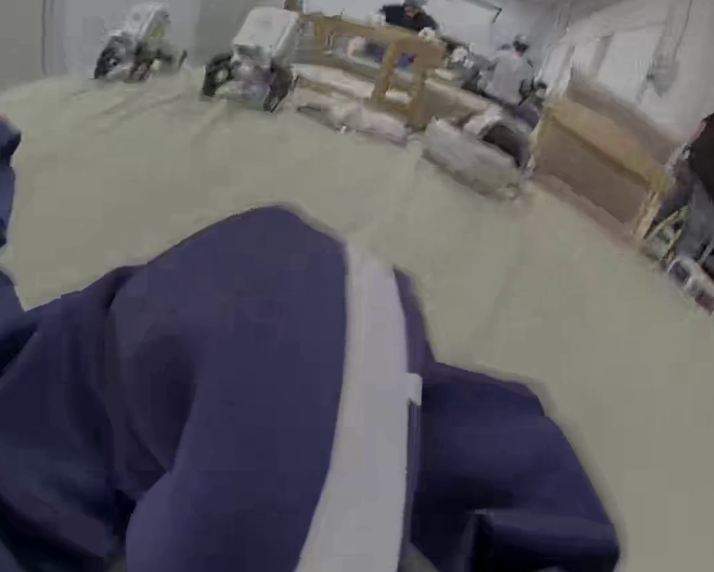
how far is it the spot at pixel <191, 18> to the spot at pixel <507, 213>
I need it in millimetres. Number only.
2597
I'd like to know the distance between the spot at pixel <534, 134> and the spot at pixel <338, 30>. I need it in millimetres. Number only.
925
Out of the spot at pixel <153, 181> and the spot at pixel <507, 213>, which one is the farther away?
spot at pixel <507, 213>
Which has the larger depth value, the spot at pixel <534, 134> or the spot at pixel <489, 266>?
spot at pixel <534, 134>
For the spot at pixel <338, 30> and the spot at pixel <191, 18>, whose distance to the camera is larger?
spot at pixel <191, 18>
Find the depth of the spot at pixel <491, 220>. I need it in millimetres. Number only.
507
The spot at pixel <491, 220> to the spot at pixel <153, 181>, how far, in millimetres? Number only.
412
